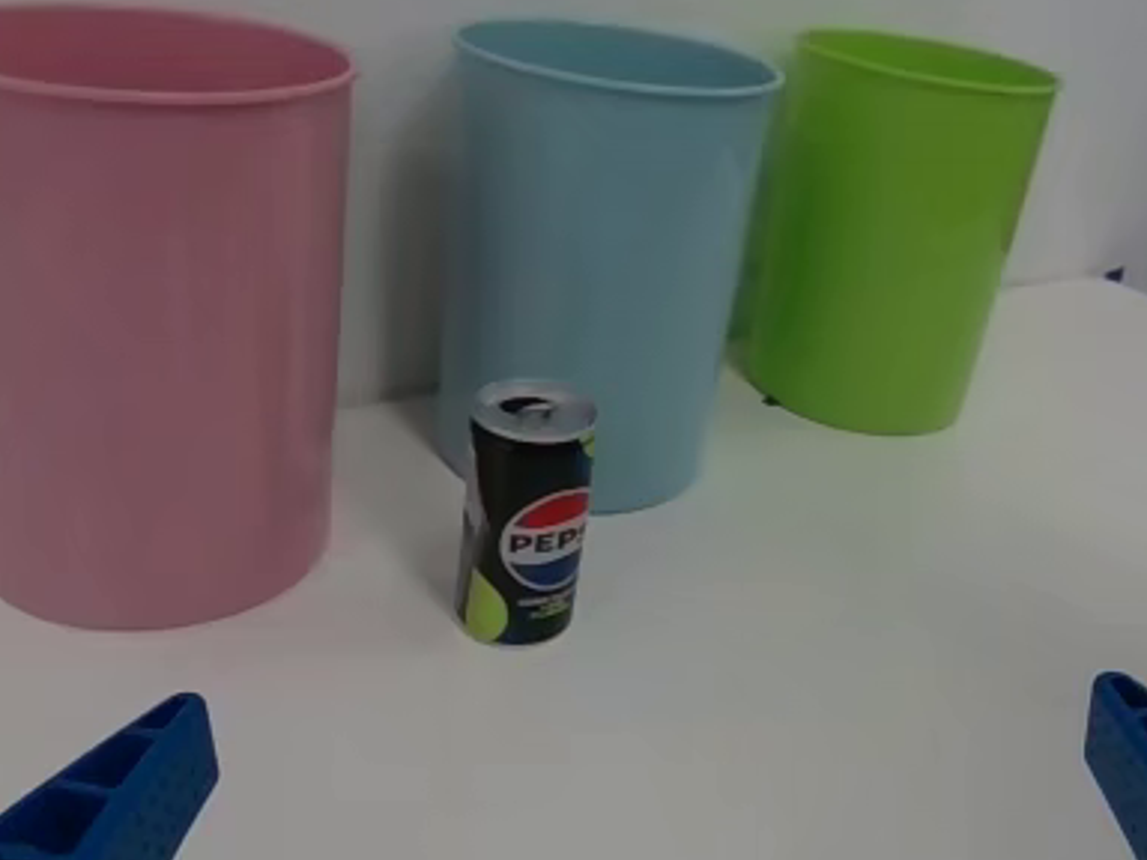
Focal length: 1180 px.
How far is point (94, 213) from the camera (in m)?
0.40
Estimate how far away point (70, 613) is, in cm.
47.3
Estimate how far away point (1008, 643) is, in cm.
54.0
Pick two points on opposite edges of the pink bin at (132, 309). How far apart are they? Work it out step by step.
Real span ≈ 26.5 cm
Edges: (150, 10), (150, 628)
Apparent span = 628 - 10 = 618 px
